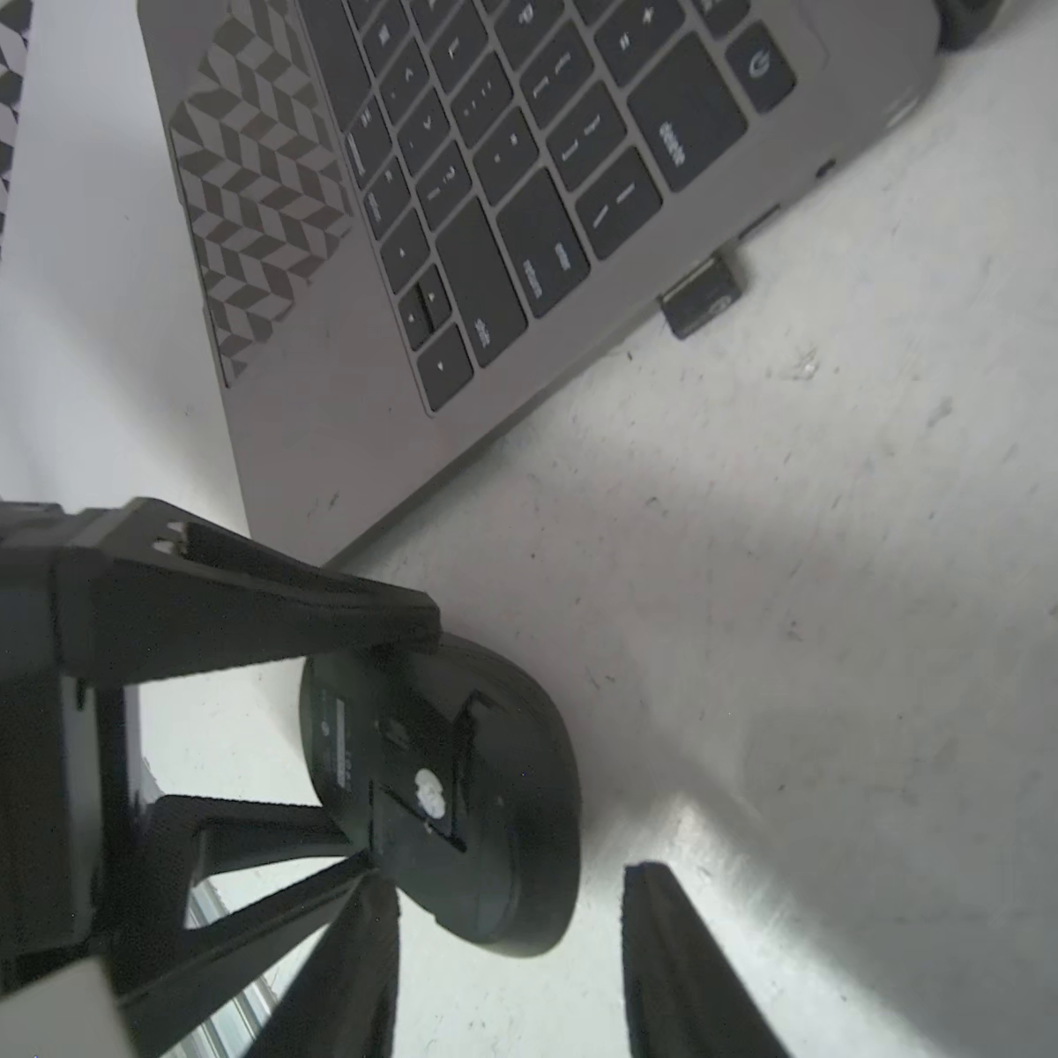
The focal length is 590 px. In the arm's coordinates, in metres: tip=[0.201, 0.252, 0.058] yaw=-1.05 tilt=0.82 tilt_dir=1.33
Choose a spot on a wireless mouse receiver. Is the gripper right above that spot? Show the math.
Wireless mouse receiver: at (707, 294)
Where the gripper would land: (558, 813)
Offset right in the image ~ 0.031 m
Offset up in the image ~ 0.098 m
Image right, in the arm's axes = (cos(yaw), sin(yaw)) = (cos(-1.05), sin(-1.05)) = (0.498, -0.867)
Image up, in the arm's axes = (-sin(yaw), cos(yaw)) = (0.867, 0.498)
Move = offset right * image right + offset up * image up = 0.031 * (0.498, -0.867) + 0.098 * (0.867, 0.498) = (0.100, 0.022) m
New position = tip + move = (0.201, 0.252) + (0.100, 0.022) = (0.301, 0.274) m
Length of the move = sqrt(0.100**2 + 0.022**2) = 0.102 m
Lined up (within 0.02 m)? 0.102 >= 0.02, so no
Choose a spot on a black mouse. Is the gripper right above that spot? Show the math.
Black mouse: at (493, 777)
Where the gripper would land: (558, 813)
Offset right in the image ~ -0.011 m
Offset up in the image ~ 0.006 m
Image right, in the arm's axes = (cos(yaw), sin(yaw)) = (cos(-1.05), sin(-1.05)) = (0.498, -0.867)
Image up, in the arm's axes = (-sin(yaw), cos(yaw)) = (0.867, 0.498)
Move = offset right * image right + offset up * image up = -0.011 * (0.498, -0.867) + 0.006 * (0.867, 0.498) = (0.000, 0.013) m
New position = tip + move = (0.201, 0.252) + (0.000, 0.013) = (0.201, 0.265) m
Length of the move = sqrt(0.000**2 + 0.013**2) = 0.013 m
Lined up (within 0.02 m)? 0.013 < 0.02, so yes
